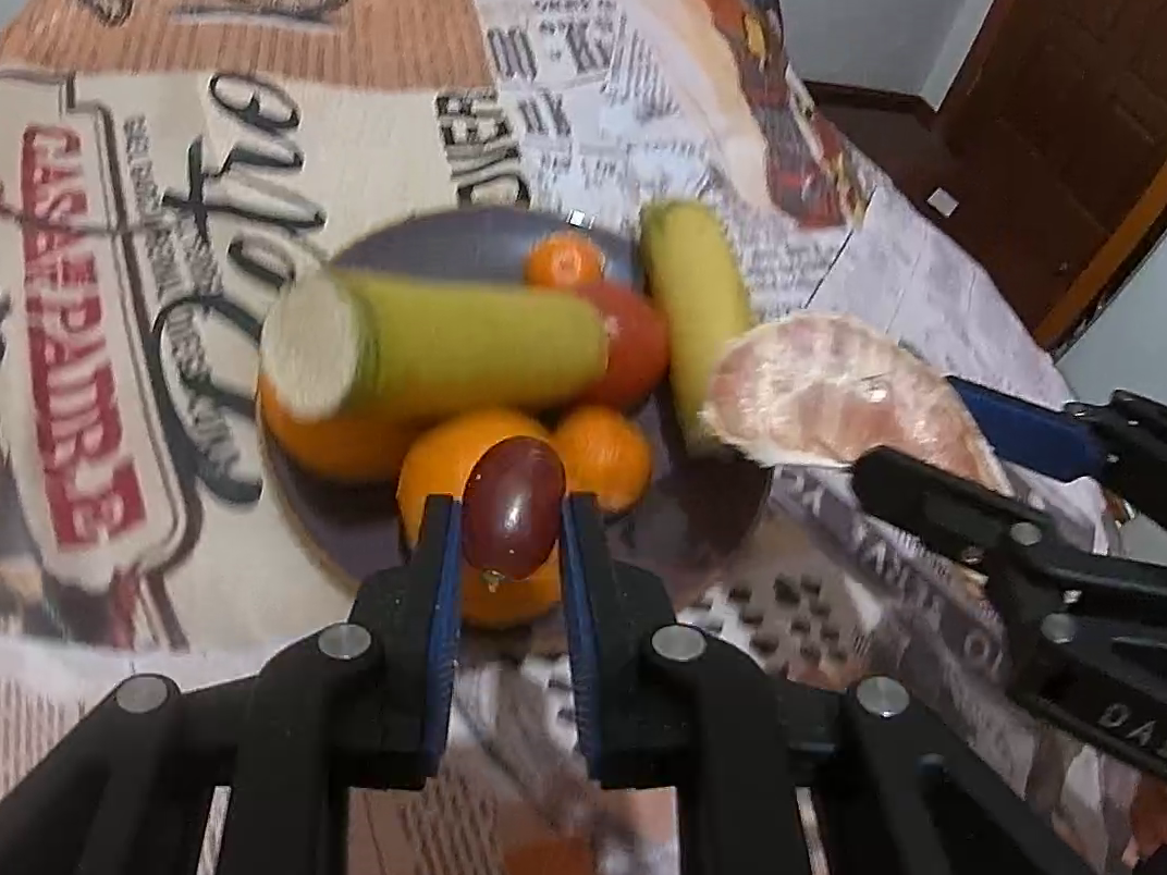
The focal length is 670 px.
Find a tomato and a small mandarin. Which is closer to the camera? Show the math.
Tomato: pixel (629, 341), depth ≈ 23.3 cm
Small mandarin: pixel (564, 265), depth ≈ 26.6 cm
Compare the depths: 23.3 < 26.6
Closer: tomato
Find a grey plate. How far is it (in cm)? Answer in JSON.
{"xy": [716, 531], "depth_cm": 22.5}
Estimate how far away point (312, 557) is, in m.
0.204
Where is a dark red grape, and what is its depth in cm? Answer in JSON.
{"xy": [512, 506], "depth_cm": 11.5}
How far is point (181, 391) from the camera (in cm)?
23.1
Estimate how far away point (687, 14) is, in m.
0.458
